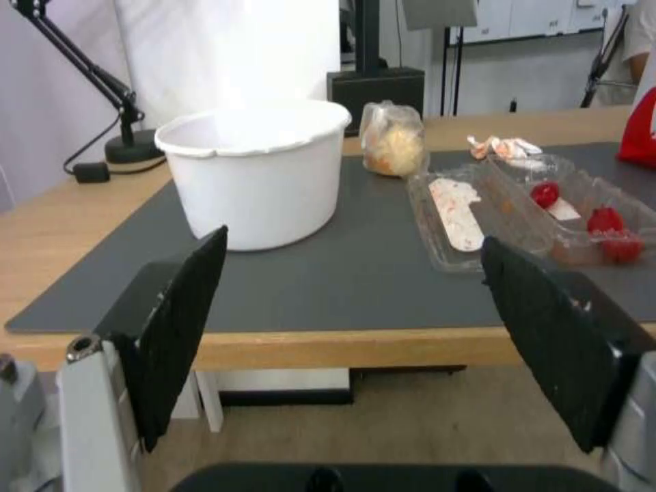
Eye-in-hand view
Question: Okay, the spot at (494,38) versus the crumpled white tissue at pixel (506,146): which one's closer to the camera?
Answer: crumpled white tissue at pixel (506,146)

Question: What is the distance between the camera and the spot at (578,40), in millimeters? Leave out the unit.
Answer: 2601

Question: How far off is the spot at (269,196) from whoever took this picture, in millimeters? Leave out the unit.
Answer: 331

Question: So how far is the crumpled white tissue at pixel (506,146) from the spot at (313,308), in millimeters? Leave out the unit.
Answer: 421

Question: Now find how far the spot at (102,370) is from the spot at (244,402). Answer in millimeters. Leave out the unit.
Answer: 1331

Question: What's the camera's distance to the spot at (102,370), in millimeters? Leave out the unit.
Answer: 68

Question: Report the point-to-point distance between the spot at (578,40) and the spot at (494,38). Answer in millimeters. Leave out the unit.
Answer: 715

Question: Could you estimate how far the spot at (504,398) is from the camera, in millimeters? Leave out the unit.
Answer: 1180

